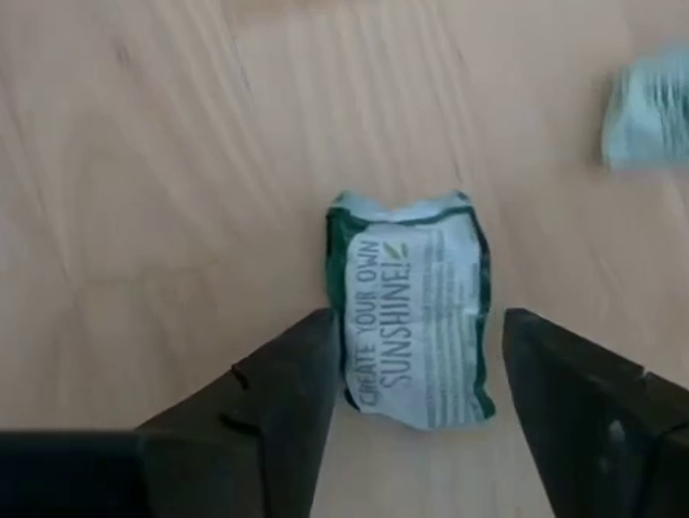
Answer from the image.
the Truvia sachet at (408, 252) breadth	30 mm.
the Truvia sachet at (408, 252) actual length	43 mm.
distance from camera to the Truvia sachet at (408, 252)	96 mm.
